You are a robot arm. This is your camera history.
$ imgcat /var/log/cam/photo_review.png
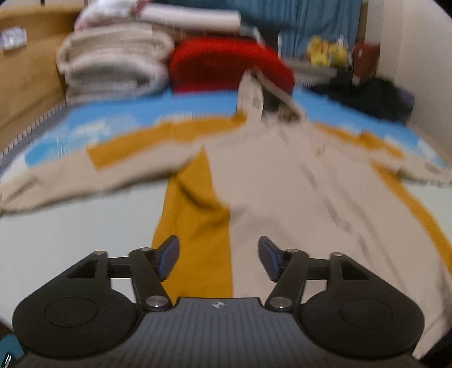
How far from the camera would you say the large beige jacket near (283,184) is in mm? 407
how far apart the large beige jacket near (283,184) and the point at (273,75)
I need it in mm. 662
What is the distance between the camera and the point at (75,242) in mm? 280
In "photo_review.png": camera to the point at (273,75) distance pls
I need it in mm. 828
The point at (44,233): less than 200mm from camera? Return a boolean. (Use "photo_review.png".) false
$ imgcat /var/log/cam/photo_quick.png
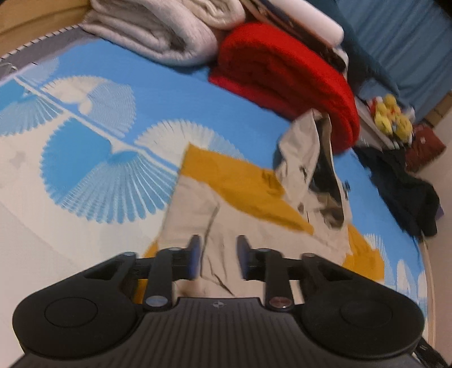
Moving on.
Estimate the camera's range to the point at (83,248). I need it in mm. 225
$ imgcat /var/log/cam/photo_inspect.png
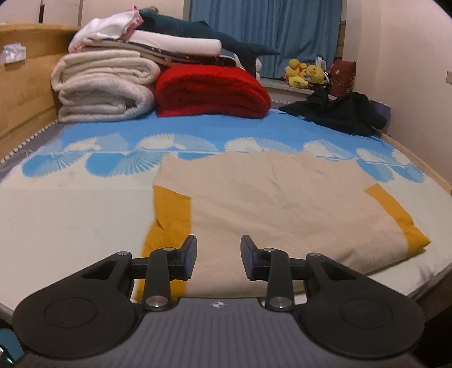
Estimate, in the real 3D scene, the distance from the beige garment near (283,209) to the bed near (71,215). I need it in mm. 424
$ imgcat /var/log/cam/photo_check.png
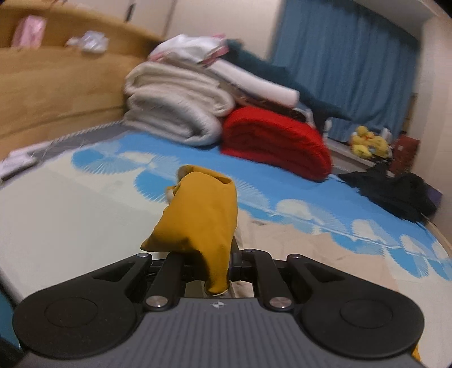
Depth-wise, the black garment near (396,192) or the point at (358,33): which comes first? black garment near (396,192)
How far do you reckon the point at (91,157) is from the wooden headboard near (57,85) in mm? 384
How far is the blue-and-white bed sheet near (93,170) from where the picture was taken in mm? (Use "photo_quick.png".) 292
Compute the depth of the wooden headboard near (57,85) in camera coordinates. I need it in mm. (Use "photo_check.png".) 593
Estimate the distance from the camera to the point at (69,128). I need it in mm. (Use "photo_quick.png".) 306
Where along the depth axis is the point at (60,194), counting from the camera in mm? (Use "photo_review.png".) 341
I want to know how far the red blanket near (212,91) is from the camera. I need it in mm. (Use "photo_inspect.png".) 917
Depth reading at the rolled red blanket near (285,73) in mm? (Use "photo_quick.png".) 530
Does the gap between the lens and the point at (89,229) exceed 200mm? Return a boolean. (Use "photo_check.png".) true
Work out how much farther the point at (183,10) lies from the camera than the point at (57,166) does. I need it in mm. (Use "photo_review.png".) 298
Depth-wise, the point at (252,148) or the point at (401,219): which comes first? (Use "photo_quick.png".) point at (252,148)
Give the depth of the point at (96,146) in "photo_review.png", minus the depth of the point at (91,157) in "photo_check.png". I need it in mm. -175
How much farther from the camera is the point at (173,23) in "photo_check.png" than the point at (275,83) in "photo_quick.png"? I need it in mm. 713
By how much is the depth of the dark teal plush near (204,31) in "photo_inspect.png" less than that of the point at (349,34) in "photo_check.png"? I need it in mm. 545
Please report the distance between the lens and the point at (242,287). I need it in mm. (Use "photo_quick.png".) 273
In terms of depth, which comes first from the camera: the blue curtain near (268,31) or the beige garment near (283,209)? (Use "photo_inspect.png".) beige garment
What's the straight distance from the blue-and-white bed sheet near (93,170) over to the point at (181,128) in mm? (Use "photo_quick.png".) 209
